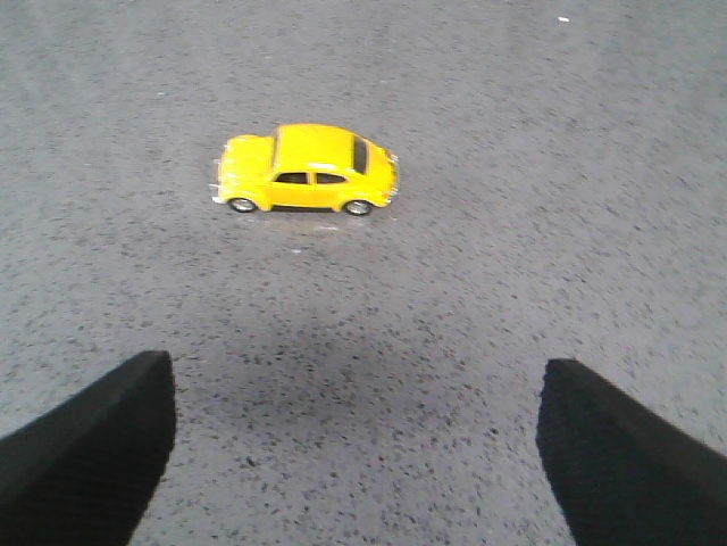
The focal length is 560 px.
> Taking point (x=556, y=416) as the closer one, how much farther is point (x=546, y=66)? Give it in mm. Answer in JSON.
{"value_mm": 286}
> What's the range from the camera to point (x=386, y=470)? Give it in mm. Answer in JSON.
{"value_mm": 261}
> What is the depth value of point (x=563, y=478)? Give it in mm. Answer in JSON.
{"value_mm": 107}
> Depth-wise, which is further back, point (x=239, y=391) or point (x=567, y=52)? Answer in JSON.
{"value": "point (x=567, y=52)"}
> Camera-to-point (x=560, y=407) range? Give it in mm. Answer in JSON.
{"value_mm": 108}
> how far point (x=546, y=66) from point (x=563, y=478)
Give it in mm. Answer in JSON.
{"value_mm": 351}
